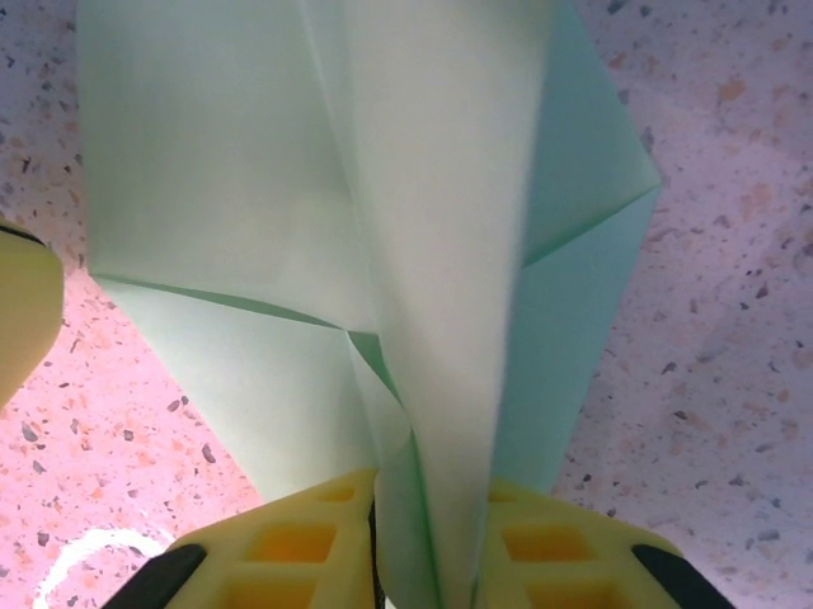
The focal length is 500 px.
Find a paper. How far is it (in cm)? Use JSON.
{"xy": [371, 208], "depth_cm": 8.3}
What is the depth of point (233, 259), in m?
0.09
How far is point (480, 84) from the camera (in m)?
0.08
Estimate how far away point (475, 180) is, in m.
0.08
